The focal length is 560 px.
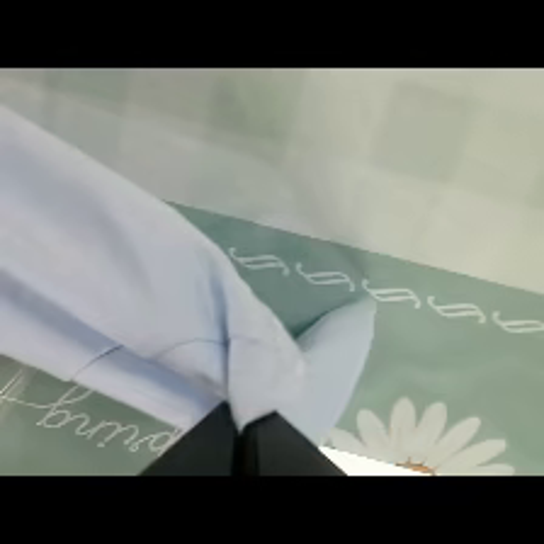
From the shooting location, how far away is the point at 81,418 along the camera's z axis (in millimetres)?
336

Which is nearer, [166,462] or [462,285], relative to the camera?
[166,462]

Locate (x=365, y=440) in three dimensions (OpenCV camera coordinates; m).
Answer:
(0.076, 0.081, 0.326)

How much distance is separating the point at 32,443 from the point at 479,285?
27.6 cm

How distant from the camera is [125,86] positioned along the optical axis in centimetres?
27.4

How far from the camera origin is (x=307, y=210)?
286 millimetres

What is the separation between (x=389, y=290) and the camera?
0.295 m

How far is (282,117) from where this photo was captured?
27.3cm

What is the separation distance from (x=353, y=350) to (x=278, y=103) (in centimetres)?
13.5

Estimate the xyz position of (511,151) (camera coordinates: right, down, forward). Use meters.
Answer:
(0.134, -0.073, 0.272)

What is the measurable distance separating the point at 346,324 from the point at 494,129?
0.391 feet

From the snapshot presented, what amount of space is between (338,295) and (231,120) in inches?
4.17

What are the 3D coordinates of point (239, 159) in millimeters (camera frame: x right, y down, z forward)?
(2, -73, 281)

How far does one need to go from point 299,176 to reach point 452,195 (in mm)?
77

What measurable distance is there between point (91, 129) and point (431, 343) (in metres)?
0.211

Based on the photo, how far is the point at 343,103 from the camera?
0.884 ft

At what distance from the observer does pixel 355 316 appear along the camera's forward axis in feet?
0.981

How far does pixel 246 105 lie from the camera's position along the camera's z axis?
27.3 cm

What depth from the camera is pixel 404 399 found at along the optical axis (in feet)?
1.033
